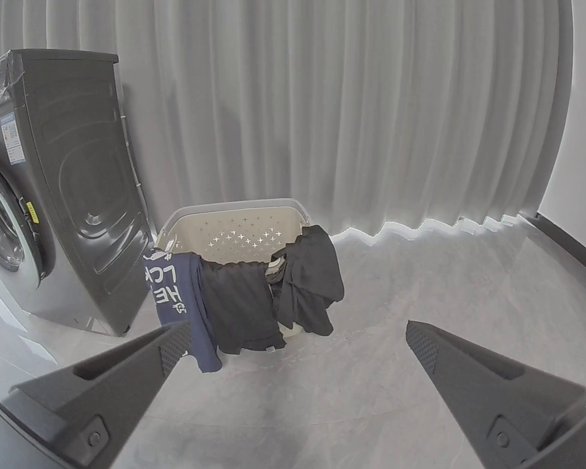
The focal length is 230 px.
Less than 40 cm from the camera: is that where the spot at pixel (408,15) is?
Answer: nope
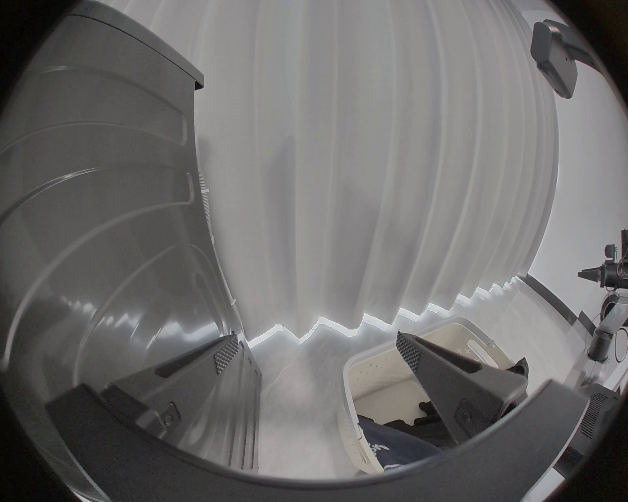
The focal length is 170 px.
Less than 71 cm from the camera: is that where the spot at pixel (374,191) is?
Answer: yep
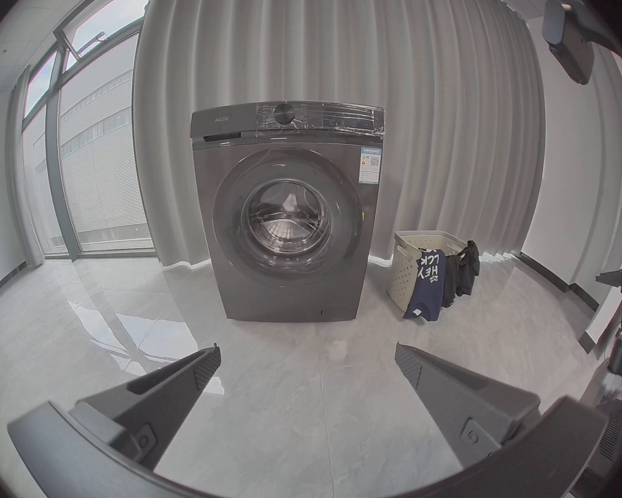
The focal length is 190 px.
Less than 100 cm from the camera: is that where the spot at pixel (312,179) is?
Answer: yep
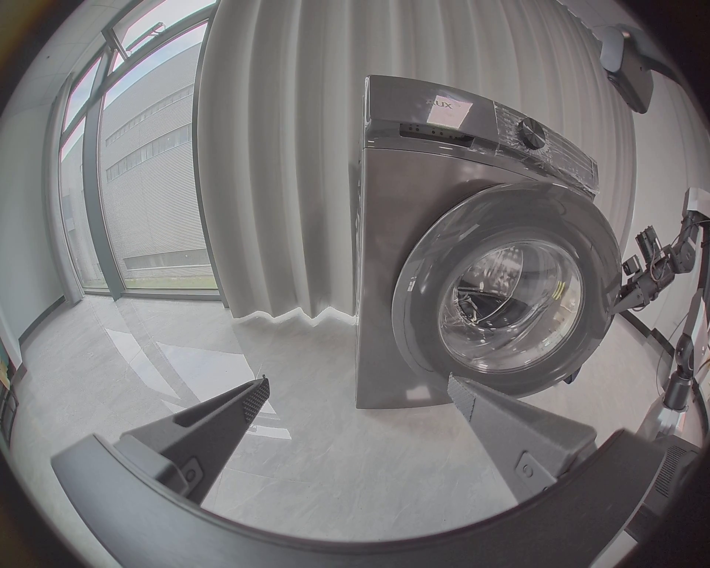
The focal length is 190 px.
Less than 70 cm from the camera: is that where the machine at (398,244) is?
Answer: yep
